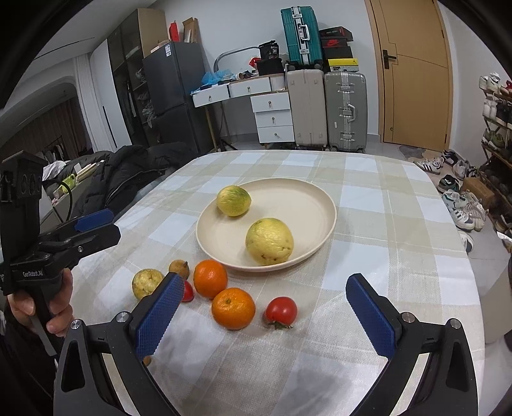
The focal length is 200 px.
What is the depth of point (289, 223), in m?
0.275
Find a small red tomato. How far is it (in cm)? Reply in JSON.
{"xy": [280, 314], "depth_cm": 15.7}
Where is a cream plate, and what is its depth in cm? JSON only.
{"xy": [297, 203], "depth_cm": 30.7}
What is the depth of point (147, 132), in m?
2.040
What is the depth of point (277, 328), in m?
0.156
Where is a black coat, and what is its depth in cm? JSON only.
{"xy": [128, 169], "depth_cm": 64.2}
